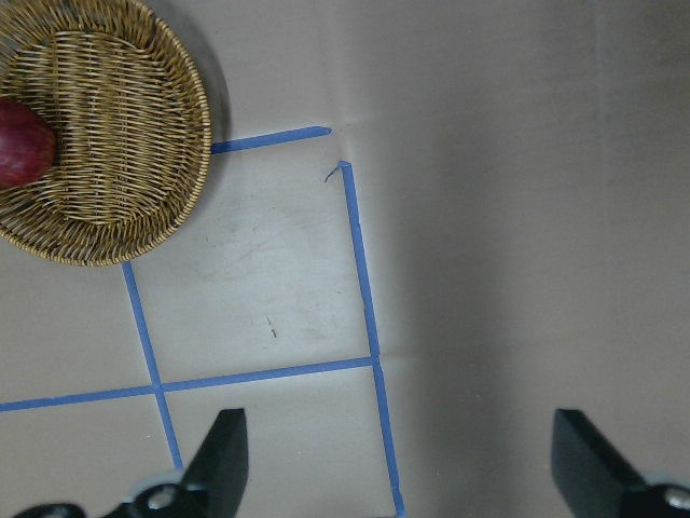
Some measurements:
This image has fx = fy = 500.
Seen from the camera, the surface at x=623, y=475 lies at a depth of 11.1 centimeters.
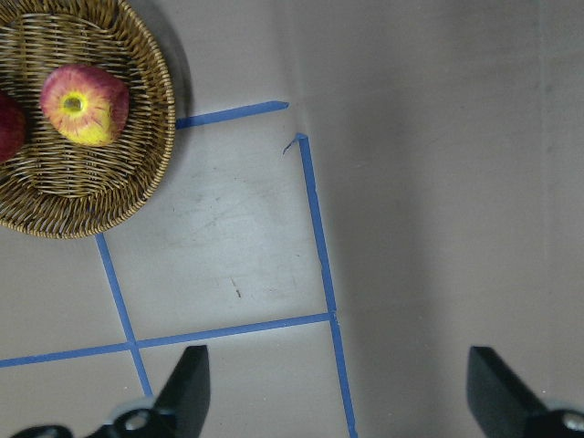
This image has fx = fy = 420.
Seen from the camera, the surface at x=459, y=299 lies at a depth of 46.4 centimeters.
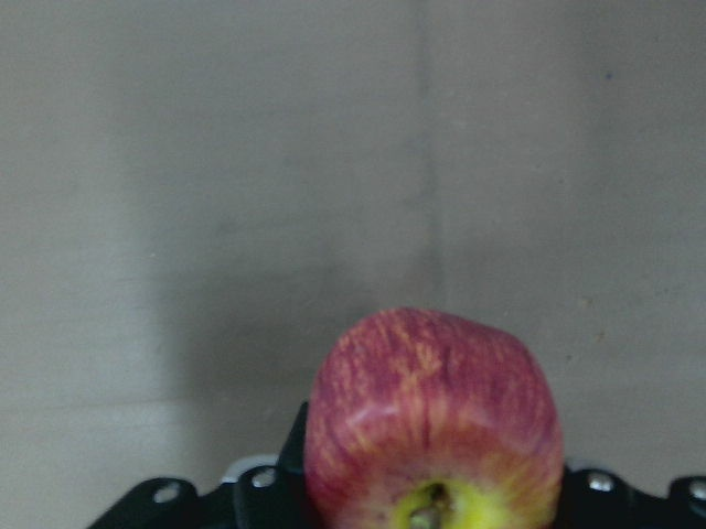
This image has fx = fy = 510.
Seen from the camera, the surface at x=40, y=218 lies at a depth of 17.3 centimeters.
